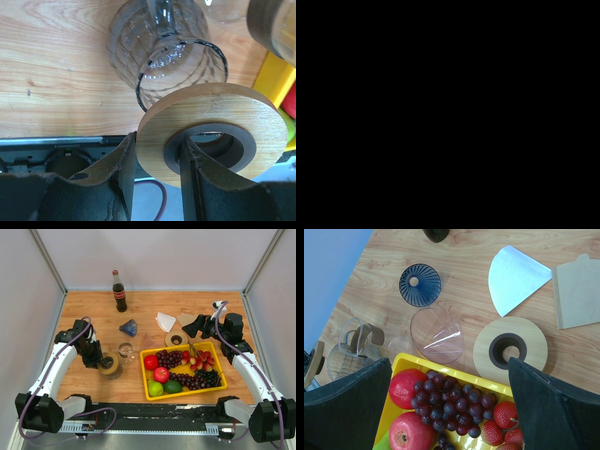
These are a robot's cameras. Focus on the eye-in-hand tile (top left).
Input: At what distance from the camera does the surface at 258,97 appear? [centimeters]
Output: roughly 10.7 cm
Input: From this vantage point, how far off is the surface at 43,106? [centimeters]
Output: roughly 25.4 cm
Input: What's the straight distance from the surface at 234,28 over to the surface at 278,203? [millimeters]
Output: roughly 251 mm
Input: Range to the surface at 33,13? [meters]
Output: roughly 0.188 m
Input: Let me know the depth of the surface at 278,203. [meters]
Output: roughly 0.031 m
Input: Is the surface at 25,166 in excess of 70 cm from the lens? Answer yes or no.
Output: no
